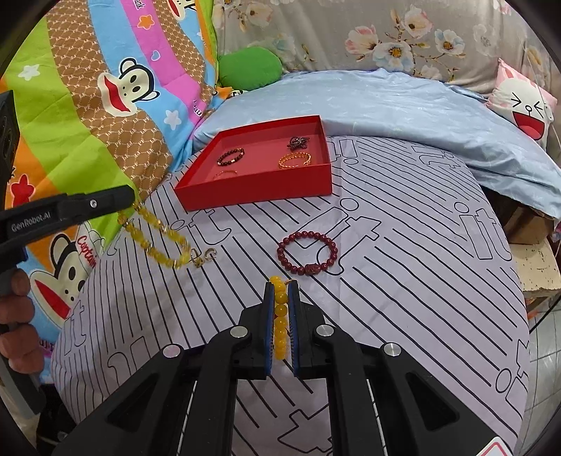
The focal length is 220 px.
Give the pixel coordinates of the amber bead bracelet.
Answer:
[281, 316]

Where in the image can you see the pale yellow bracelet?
(158, 239)

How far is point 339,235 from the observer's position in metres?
0.249

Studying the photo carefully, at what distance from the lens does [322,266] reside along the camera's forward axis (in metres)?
0.221

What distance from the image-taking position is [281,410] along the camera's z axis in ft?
0.446

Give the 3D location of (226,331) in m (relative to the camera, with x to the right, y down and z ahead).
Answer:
(-0.021, 0.037, 0.077)

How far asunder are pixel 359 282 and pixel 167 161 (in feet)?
1.691

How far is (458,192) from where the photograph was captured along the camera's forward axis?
254 millimetres

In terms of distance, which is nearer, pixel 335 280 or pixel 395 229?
pixel 335 280

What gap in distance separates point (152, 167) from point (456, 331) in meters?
0.611

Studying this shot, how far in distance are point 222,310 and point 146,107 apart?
1.758ft

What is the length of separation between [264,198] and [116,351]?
30.2 centimetres

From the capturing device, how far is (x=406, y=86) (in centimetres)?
64.6

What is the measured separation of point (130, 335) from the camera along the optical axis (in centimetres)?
20.3

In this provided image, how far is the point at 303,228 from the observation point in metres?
0.266

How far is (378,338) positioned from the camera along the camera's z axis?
16.2cm

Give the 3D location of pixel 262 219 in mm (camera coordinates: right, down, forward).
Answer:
(-25, -22, 292)

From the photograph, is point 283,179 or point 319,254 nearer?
point 319,254

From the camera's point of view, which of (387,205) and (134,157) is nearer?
(387,205)
